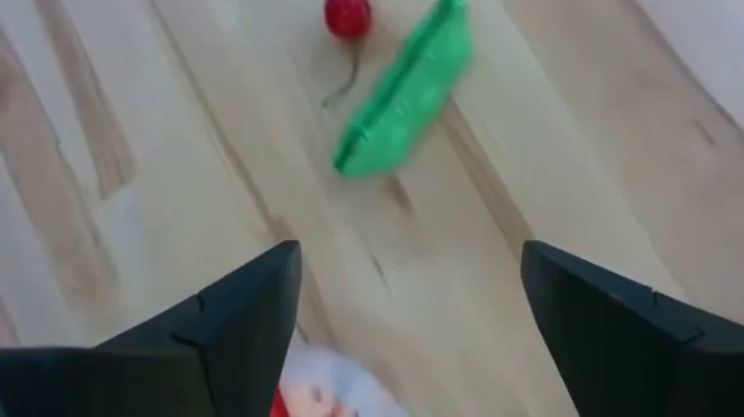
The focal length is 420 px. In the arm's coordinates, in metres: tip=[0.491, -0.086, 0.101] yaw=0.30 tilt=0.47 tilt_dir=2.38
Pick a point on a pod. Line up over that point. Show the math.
Pod: at (405, 85)
Going straight down, the gripper lands at: (454, 232)
Gap right in the picture: about -0.020 m
Gap up in the picture: about 0.069 m
Picture right, in the arm's axes = (cos(yaw), sin(yaw)) = (cos(0.30), sin(0.30)) = (0.955, 0.296)
Picture up, in the arm's axes = (-sin(yaw), cos(yaw)) = (-0.296, 0.955)
Move = gap right * picture right + gap up * picture up = -0.020 * (0.955, 0.296) + 0.069 * (-0.296, 0.955) = (-0.040, 0.060) m
Target = tip + move = (0.491, -0.086) + (-0.040, 0.060) = (0.451, -0.026) m
Distance to move = sqrt((-0.040)^2 + 0.060^2) = 0.072 m
Lined up to begin with (within 0.02 m)? 0.072 >= 0.02, so no
